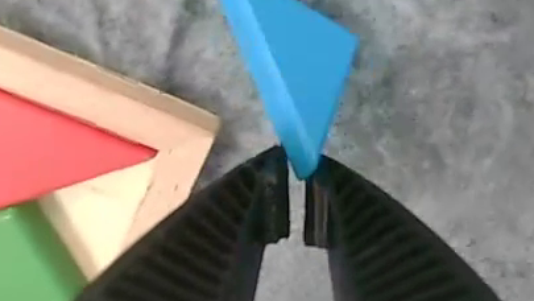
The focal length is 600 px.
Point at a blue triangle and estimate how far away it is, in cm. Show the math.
Pixel: (289, 58)
Endpoints: (250, 75), (348, 33)
Size in the image = sqrt((348 - 250)^2 + (75 - 33)^2) = 107 px
Actual size: about 2.3 cm
Depth = focal length * actual size / size in the image = 600 * 2.3 / 107 = 12.9 cm
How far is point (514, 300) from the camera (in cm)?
16.8
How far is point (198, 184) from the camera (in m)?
0.15
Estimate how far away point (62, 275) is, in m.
0.15
